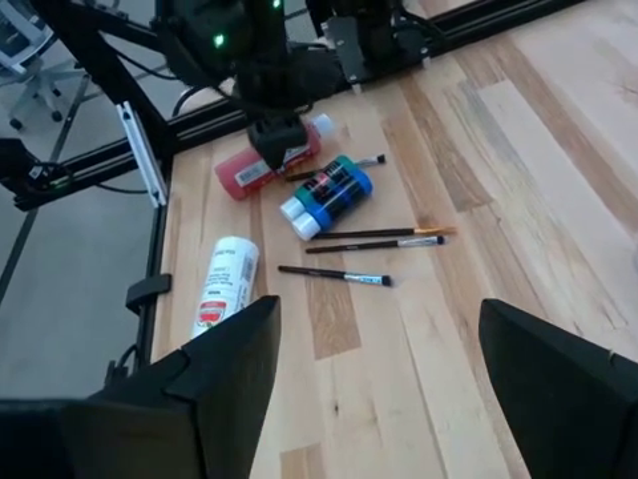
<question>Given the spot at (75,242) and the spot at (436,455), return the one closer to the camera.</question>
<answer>spot at (436,455)</answer>
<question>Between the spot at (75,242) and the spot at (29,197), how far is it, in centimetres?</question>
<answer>157.0</answer>
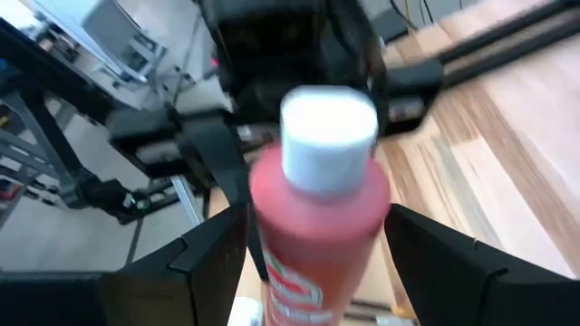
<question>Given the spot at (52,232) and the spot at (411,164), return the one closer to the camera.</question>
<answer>spot at (411,164)</answer>
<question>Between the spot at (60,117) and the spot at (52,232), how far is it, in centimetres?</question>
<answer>146.2</answer>
